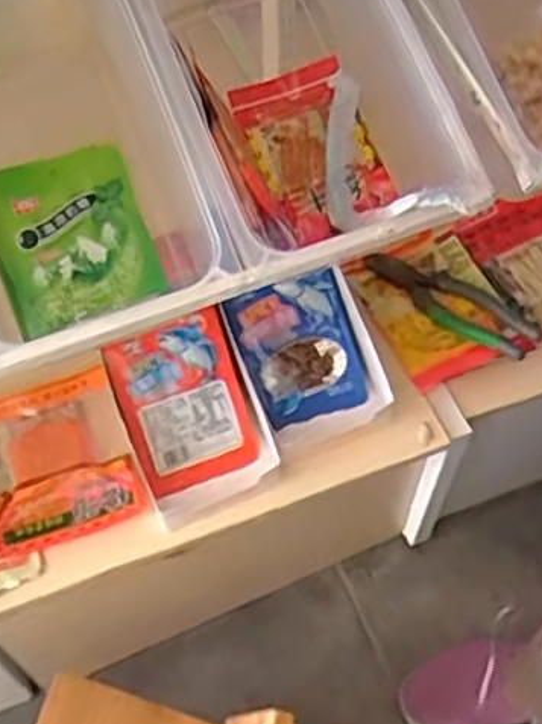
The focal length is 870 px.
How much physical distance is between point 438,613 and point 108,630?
0.394m

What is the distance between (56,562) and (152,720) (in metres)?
0.181

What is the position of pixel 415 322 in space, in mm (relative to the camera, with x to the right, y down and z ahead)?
(150, -42, 912)

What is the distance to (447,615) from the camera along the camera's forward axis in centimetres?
109.2

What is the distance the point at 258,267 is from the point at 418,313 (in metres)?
0.347

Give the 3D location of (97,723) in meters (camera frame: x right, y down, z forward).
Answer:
(-0.161, 0.331, 0.834)

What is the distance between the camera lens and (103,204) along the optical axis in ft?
2.302

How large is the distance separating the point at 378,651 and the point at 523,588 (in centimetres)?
19.7

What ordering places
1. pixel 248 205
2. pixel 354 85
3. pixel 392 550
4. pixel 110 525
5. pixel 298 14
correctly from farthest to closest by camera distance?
1. pixel 392 550
2. pixel 298 14
3. pixel 110 525
4. pixel 354 85
5. pixel 248 205

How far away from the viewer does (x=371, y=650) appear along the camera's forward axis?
3.519ft

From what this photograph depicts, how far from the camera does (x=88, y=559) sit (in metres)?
0.810

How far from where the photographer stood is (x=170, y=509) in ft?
2.658

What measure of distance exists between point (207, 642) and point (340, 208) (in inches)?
23.78

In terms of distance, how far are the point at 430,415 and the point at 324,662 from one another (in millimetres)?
370

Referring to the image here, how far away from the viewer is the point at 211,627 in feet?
3.592

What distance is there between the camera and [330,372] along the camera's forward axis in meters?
0.878

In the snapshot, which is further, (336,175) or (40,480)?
(40,480)

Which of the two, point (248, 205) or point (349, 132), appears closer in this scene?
point (248, 205)

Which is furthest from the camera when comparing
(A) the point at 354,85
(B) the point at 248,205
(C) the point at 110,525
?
(C) the point at 110,525

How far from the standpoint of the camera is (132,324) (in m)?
0.601

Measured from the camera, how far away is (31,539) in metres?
0.814

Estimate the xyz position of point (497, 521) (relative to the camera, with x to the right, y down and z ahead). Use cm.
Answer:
(29.4, 20.5, 116.9)

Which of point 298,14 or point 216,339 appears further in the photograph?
point 298,14
